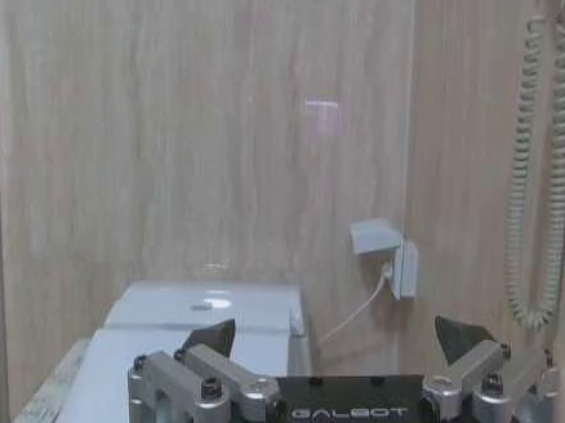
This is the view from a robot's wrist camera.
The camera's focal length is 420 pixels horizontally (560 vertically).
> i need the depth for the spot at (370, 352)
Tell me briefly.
115.1 cm from the camera.
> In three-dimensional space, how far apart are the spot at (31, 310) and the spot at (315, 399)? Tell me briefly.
approx 125.3 cm
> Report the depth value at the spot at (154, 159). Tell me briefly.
Somewhere near 112.9 cm.
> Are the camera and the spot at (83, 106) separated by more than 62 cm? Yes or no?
Yes
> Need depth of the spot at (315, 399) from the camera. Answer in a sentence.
It's 14.8 cm away.
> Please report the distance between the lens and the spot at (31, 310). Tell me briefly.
About 118.7 cm.
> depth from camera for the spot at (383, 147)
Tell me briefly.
Estimated at 110.2 cm.
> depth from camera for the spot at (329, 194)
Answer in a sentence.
The spot at (329, 194) sits about 112.0 cm away.
